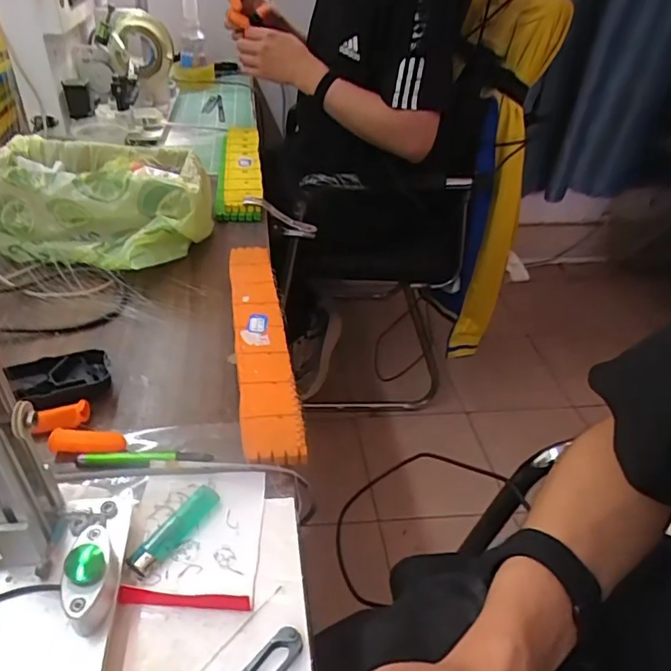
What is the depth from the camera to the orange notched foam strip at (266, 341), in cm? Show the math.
Edge pixels: (257, 247), (275, 463)
Real size across the view: about 23.8 cm
Size in the image = sqrt((275 - 257)^2 + (463 - 247)^2) = 217 px
Focal length: about 530 px
Depth = focal length * real size / size in the image = 530 * 23.8 / 217 = 58.1 cm
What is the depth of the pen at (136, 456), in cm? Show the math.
Edge pixels: (77, 456), (211, 456)
Real size across the view: about 11.3 cm
Size in the image = 211 - 77 = 134 px
Depth = focal length * real size / size in the image = 530 * 11.3 / 134 = 44.7 cm
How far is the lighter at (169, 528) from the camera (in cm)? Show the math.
Edge pixels: (134, 571), (215, 491)
Real size across the view: about 8.6 cm
Size in the image = sqrt((215 - 134)^2 + (571 - 491)^2) = 114 px
Depth = focal length * real size / size in the image = 530 * 8.6 / 114 = 40.0 cm
